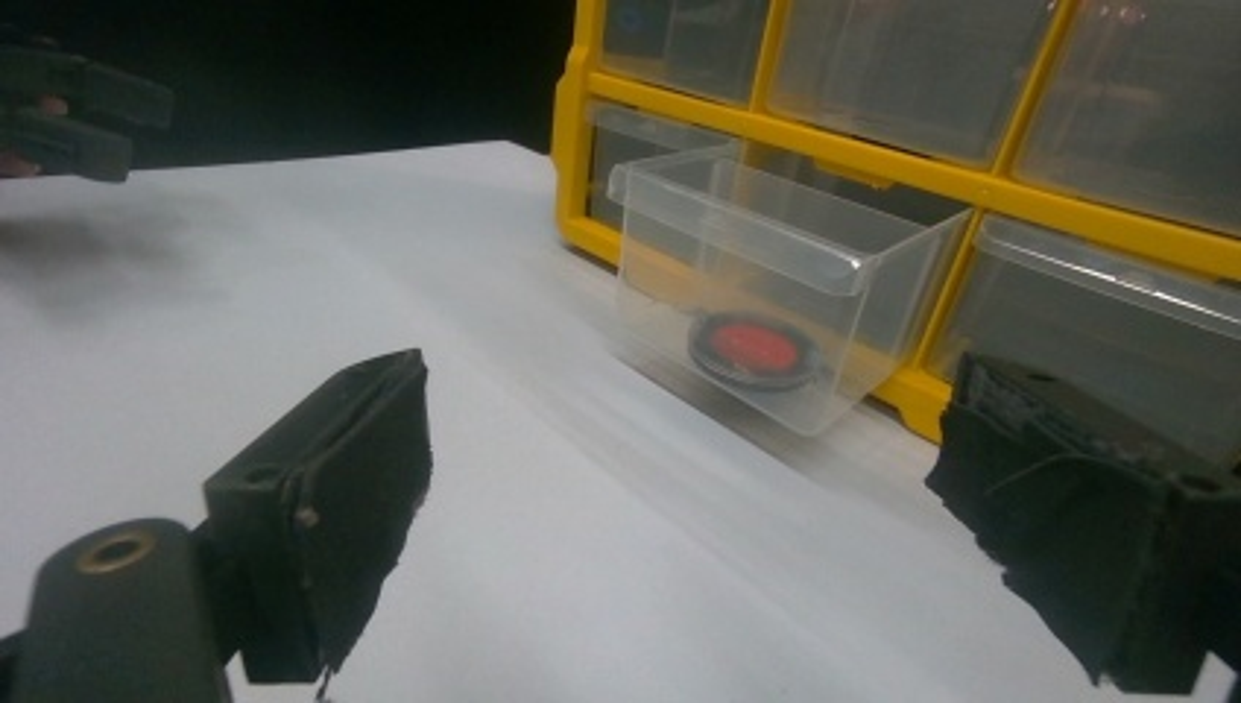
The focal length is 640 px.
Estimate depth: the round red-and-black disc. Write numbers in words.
twenty-six centimetres
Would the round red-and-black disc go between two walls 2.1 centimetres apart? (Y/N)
N
